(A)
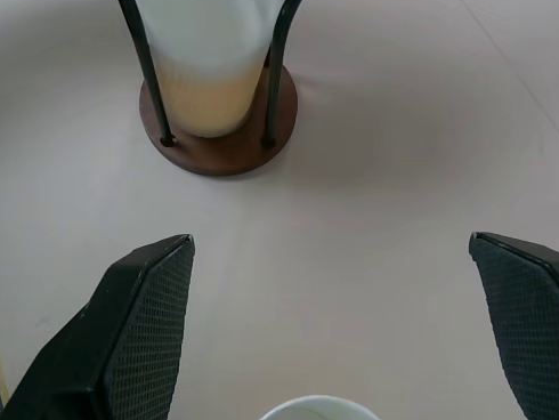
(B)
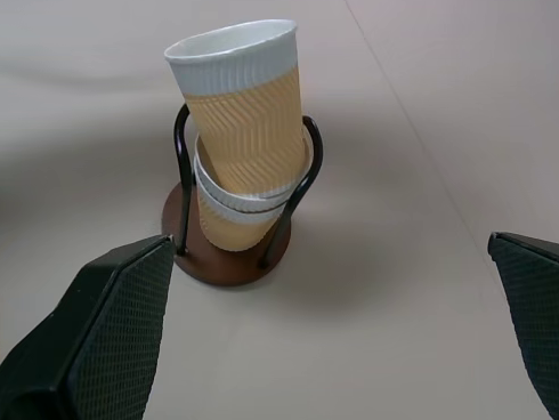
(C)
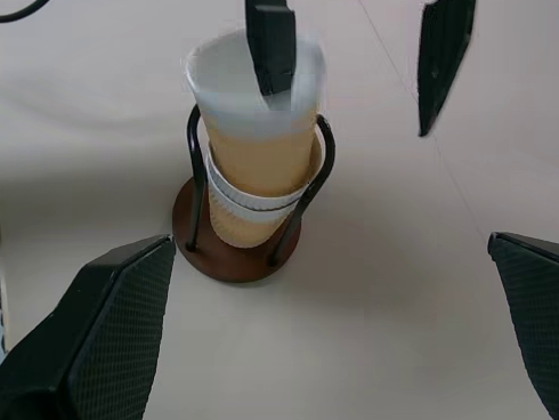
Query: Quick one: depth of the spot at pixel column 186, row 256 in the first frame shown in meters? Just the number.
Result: 0.099
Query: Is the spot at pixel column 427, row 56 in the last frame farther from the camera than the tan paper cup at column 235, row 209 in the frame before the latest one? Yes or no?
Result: No.
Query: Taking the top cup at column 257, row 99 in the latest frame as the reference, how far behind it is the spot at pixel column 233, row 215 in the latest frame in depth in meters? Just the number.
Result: 0.070
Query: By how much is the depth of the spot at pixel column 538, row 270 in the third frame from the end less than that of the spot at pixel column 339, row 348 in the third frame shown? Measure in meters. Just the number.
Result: 0.266
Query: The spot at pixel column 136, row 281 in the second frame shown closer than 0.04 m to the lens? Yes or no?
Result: No.
